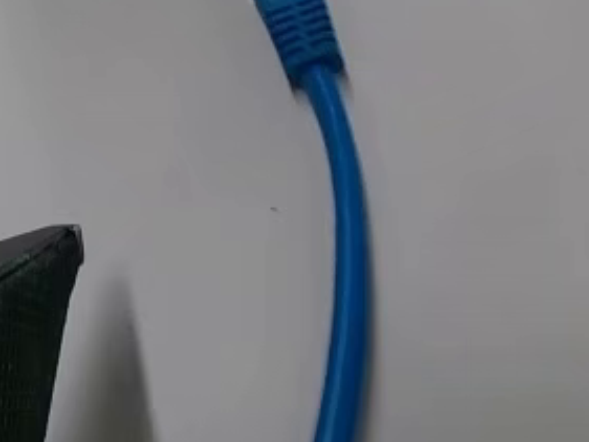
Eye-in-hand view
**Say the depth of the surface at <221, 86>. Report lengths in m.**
0.14 meters.

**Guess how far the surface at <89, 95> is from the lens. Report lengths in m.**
0.14 meters.

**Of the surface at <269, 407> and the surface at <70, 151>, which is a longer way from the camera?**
The surface at <70, 151>.

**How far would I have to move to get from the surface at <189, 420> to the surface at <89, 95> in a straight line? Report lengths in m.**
0.06 meters.

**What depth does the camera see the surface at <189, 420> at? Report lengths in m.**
0.11 meters.

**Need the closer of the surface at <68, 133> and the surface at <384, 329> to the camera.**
The surface at <384, 329>.

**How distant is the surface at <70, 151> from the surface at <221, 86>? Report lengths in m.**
0.03 meters.

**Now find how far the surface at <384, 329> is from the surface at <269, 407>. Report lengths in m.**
0.02 meters.

